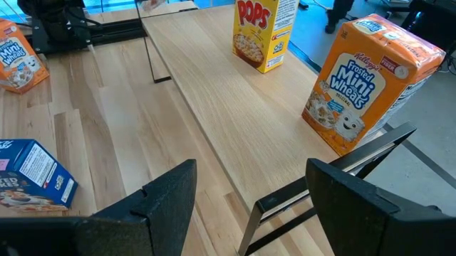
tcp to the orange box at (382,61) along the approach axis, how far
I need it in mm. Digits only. 93
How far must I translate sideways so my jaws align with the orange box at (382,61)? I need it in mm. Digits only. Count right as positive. 109
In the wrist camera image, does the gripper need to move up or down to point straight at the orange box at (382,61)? up
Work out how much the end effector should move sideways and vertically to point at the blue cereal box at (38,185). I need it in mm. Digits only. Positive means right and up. (-244, -106)
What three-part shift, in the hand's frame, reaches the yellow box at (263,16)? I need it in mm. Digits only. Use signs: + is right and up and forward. (28, 85, 217)
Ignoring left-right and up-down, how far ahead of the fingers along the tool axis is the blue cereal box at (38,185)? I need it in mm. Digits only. 137
